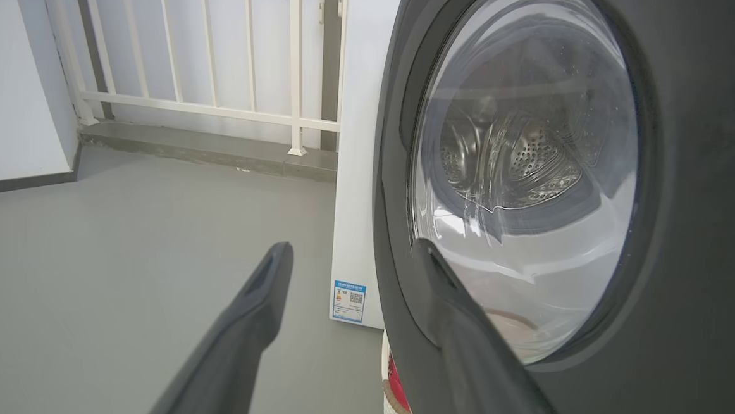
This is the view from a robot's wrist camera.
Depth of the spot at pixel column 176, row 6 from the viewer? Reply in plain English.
The estimated depth of the spot at pixel column 176, row 6 from the camera is 1.150 m.
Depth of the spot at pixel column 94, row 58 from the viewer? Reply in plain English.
The estimated depth of the spot at pixel column 94, row 58 from the camera is 1.316 m.
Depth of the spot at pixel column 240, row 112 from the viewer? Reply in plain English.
The estimated depth of the spot at pixel column 240, row 112 from the camera is 1.310 m.
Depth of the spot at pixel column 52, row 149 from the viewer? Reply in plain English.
The estimated depth of the spot at pixel column 52, row 149 from the camera is 1.048 m.
